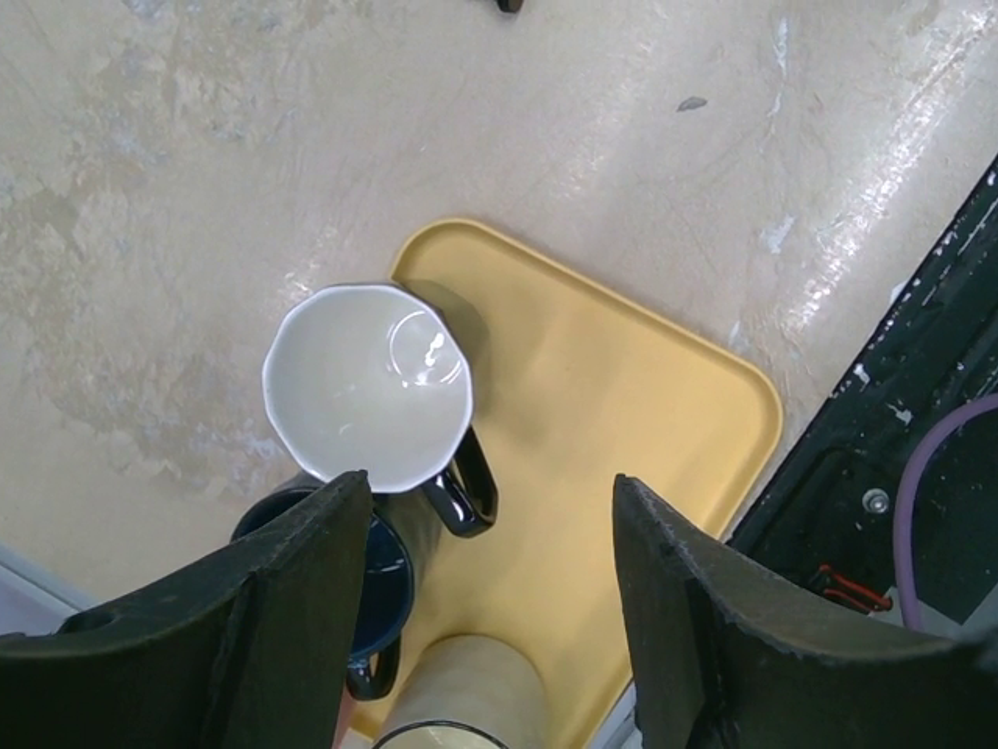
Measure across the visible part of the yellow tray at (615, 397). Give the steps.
Real size ≈ 22.8 cm
Edges: (435, 640), (615, 296)
Apparent size = √((615 − 435)² + (640 − 296)²) = 388 px
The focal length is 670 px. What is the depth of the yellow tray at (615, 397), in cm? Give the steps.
Distance = focal length × real size / apparent size = 670 × 22.8 / 388 = 39.4 cm
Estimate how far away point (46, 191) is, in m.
0.377
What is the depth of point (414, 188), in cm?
35.5
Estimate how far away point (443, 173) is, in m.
0.352
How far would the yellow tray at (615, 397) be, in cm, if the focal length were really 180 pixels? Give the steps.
Distance = focal length × real size / apparent size = 180 × 22.8 / 388 = 10.6 cm
